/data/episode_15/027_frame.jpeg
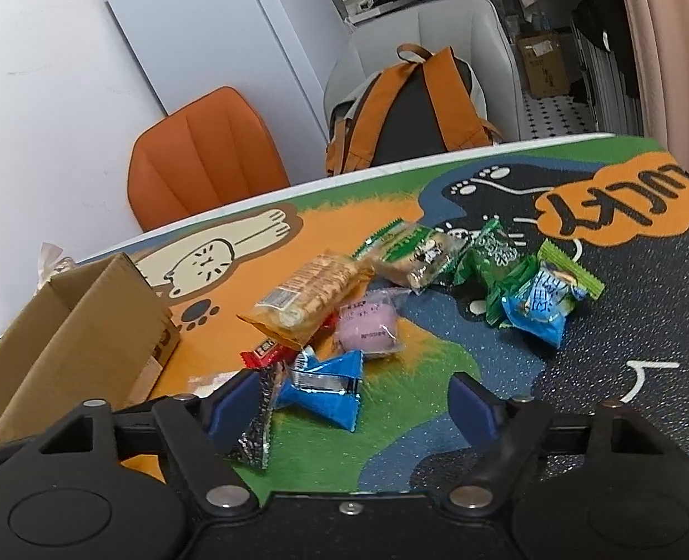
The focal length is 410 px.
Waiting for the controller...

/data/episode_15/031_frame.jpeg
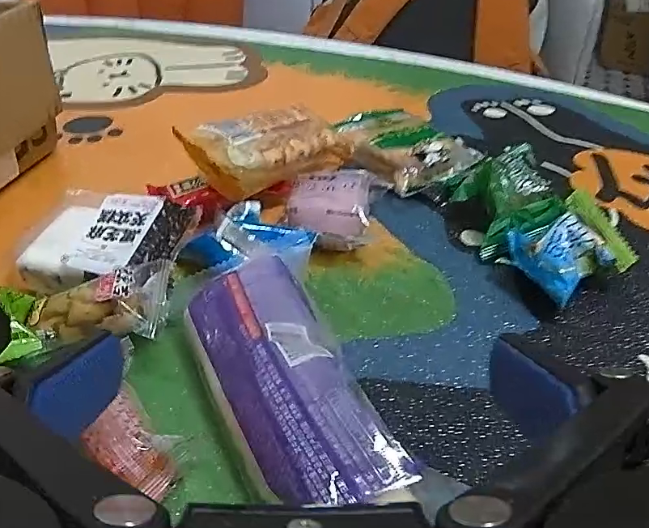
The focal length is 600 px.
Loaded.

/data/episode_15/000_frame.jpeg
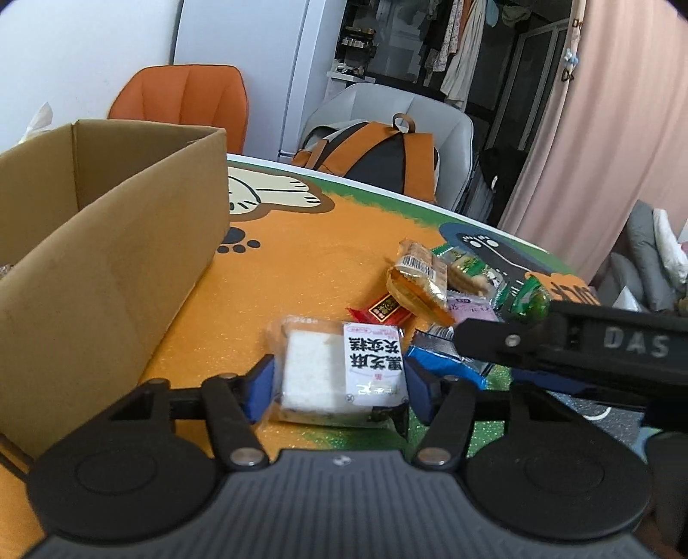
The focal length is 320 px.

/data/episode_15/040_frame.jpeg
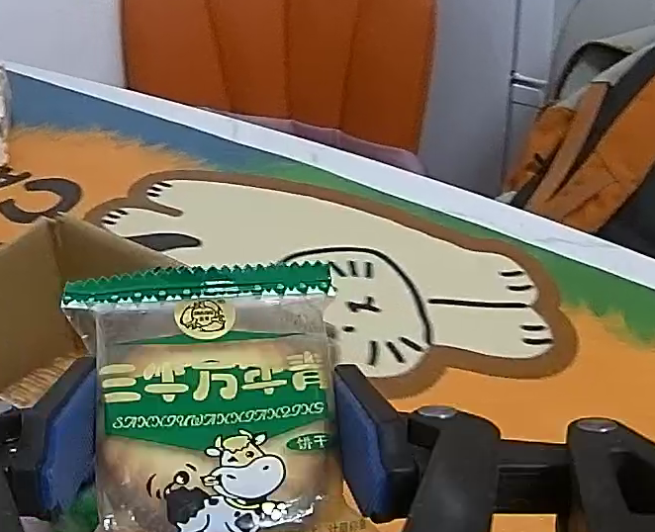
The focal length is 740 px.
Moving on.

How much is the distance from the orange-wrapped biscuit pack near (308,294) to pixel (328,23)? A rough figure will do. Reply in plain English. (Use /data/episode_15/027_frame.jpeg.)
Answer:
Looks like 122 cm.
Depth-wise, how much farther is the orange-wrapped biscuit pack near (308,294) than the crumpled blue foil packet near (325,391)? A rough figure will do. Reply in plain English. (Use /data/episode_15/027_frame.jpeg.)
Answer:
Looks like 5 cm.
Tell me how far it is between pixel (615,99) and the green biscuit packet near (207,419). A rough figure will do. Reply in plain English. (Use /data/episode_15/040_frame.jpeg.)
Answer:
Close to 71 cm.
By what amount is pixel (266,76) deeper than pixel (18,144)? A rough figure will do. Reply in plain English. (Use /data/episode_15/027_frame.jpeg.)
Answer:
Looks like 27 cm.
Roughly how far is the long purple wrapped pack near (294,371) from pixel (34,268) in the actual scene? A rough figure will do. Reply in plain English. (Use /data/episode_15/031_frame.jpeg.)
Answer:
Just about 14 cm.
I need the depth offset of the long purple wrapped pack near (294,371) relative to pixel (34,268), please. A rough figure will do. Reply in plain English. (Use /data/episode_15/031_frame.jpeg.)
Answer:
That's about -7 cm.
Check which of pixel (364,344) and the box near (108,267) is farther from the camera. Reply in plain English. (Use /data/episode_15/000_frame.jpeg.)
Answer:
The farther one is pixel (364,344).
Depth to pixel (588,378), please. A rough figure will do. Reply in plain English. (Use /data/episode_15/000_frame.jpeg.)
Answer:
Roughly 7 cm.
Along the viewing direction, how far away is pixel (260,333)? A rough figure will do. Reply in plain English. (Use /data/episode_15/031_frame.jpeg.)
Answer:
It's roughly 19 cm from the lens.
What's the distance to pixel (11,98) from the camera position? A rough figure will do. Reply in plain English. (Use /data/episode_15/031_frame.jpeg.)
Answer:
30 cm from the camera.
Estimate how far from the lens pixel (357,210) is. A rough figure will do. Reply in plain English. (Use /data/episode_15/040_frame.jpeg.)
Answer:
Around 52 cm.
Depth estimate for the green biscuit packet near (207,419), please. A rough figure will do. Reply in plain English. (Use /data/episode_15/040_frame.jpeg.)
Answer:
The camera is 13 cm from the green biscuit packet near (207,419).
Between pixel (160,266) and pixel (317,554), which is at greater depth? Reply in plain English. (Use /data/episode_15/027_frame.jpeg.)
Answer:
Pixel (160,266), by depth.
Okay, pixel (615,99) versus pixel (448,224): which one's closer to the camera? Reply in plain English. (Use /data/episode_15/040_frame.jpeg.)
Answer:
It looks like pixel (448,224) is nearer.
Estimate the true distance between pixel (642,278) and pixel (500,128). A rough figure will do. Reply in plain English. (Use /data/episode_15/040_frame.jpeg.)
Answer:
They're about 73 cm apart.
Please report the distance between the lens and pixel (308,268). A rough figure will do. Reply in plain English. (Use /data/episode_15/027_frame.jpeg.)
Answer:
It's roughly 29 cm from the lens.
